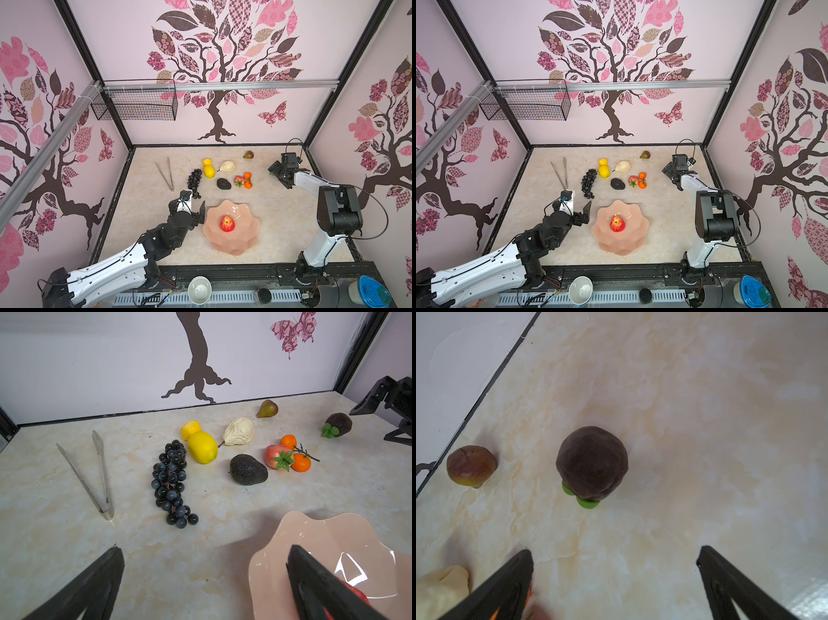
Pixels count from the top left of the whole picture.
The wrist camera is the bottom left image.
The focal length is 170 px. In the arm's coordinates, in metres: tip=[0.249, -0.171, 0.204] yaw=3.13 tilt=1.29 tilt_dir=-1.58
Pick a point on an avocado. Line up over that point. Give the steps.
Avocado: at (247, 469)
Spot straight below the gripper: (200, 617)
Gap right in the image ≈ 0.091 m
Gap up in the image ≈ 0.197 m
Image right, in the arm's axes = (cos(yaw), sin(yaw)) = (cos(3.13), sin(3.13)) = (-1.000, 0.012)
Image up, in the arm's axes = (-sin(yaw), cos(yaw)) = (-0.012, -1.000)
Move = gap right · image right + gap up · image up = 0.091 · (-1.000, 0.012) + 0.197 · (-0.012, -1.000) = (-0.093, -0.196) m
Target = tip + move = (0.249, -0.171) + (-0.093, -0.196) = (0.156, -0.367) m
Distance to move = √((-0.093)² + (-0.196)²) = 0.217 m
Already lined up (within 0.02 m)? 0.217 ≥ 0.02, so no
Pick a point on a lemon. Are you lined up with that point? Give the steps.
Lemon: at (202, 446)
Spot straight below the gripper: (200, 617)
Gap right in the image ≈ 0.003 m
Gap up in the image ≈ 0.255 m
Image right, in the arm's axes = (cos(yaw), sin(yaw)) = (cos(3.13), sin(3.13)) = (-1.000, 0.012)
Image up, in the arm's axes = (-sin(yaw), cos(yaw)) = (-0.012, -1.000)
Move = gap right · image right + gap up · image up = 0.003 · (-1.000, 0.012) + 0.255 · (-0.012, -1.000) = (-0.006, -0.255) m
Target = tip + move = (0.249, -0.171) + (-0.006, -0.255) = (0.243, -0.426) m
Distance to move = √((-0.006)² + (-0.255)²) = 0.255 m
Lined up (within 0.02 m)? 0.255 ≥ 0.02, so no
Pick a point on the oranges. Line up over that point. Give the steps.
Oranges: at (300, 462)
Spot straight below the gripper: (200, 617)
Gap right in the image ≈ 0.224 m
Gap up in the image ≈ 0.244 m
Image right, in the arm's axes = (cos(yaw), sin(yaw)) = (cos(3.13), sin(3.13)) = (-1.000, 0.012)
Image up, in the arm's axes = (-sin(yaw), cos(yaw)) = (-0.012, -1.000)
Move = gap right · image right + gap up · image up = 0.224 · (-1.000, 0.012) + 0.244 · (-0.012, -1.000) = (-0.227, -0.241) m
Target = tip + move = (0.249, -0.171) + (-0.227, -0.241) = (0.022, -0.412) m
Distance to move = √((-0.227)² + (-0.241)²) = 0.331 m
Already lined up (within 0.02 m)? 0.331 ≥ 0.02, so no
